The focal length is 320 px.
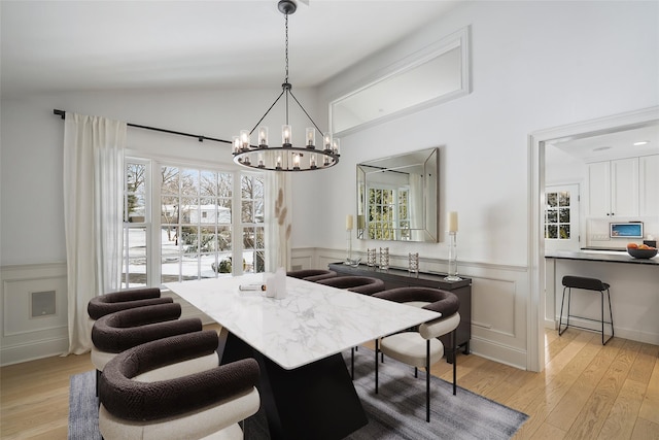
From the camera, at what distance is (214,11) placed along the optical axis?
252 cm

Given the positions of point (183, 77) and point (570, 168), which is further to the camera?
point (570, 168)

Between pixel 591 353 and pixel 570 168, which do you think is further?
pixel 570 168

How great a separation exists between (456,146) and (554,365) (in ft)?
7.35

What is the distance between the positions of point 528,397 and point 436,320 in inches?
42.6

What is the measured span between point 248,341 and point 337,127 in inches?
153

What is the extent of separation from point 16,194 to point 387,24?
162 inches

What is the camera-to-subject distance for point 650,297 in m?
3.31

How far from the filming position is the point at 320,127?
202 inches

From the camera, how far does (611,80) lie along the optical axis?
7.76 ft

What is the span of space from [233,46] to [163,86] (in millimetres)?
1121

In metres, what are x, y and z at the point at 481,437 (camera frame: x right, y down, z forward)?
(0.91, 1.30, 1.89)

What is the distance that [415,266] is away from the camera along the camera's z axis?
11.3 ft

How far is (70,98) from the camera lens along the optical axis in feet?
10.7

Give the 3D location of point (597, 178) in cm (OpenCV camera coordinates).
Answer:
(441, -68, 518)

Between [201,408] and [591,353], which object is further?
[591,353]

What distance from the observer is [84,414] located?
217 centimetres

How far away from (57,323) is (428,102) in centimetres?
453

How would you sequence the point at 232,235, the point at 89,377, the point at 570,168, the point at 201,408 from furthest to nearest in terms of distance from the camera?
1. the point at 570,168
2. the point at 232,235
3. the point at 89,377
4. the point at 201,408

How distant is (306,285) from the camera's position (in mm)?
2824

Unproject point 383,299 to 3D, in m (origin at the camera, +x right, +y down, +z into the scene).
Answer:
(0.41, 0.60, 2.40)

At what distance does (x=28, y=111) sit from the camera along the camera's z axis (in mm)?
3066

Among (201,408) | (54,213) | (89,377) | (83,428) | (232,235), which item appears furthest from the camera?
(232,235)
